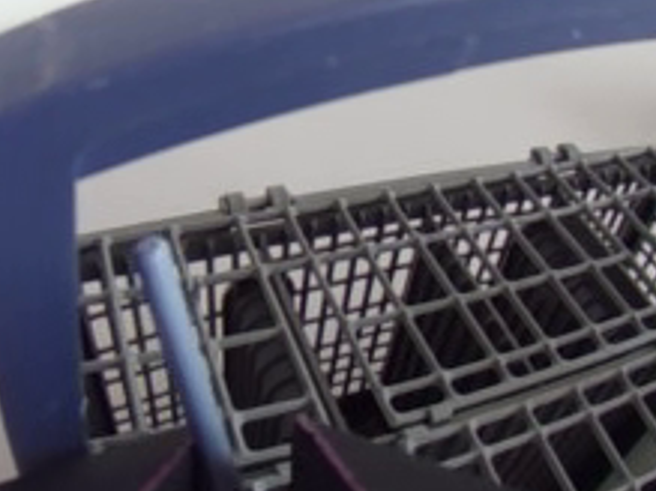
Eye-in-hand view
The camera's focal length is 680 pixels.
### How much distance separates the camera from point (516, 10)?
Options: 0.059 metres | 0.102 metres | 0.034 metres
0.059 metres

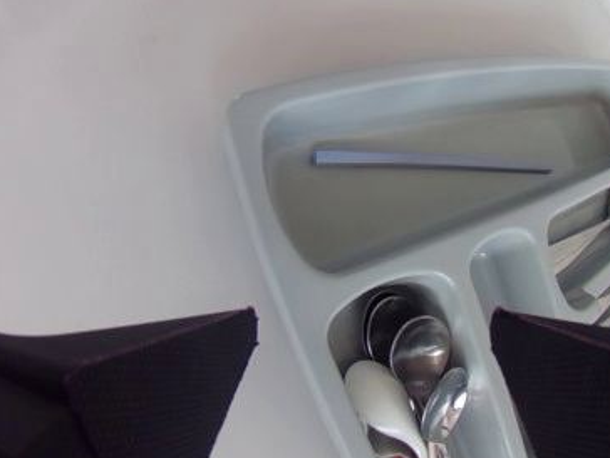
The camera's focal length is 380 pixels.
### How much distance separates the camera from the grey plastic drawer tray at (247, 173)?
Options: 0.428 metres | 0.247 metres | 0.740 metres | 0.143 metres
0.143 metres

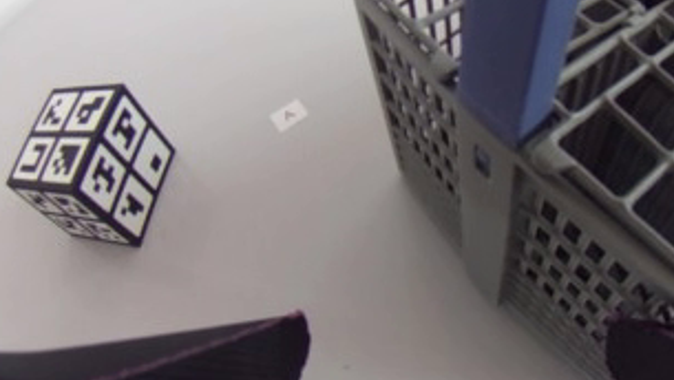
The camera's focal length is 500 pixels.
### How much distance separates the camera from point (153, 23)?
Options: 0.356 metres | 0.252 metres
0.356 metres

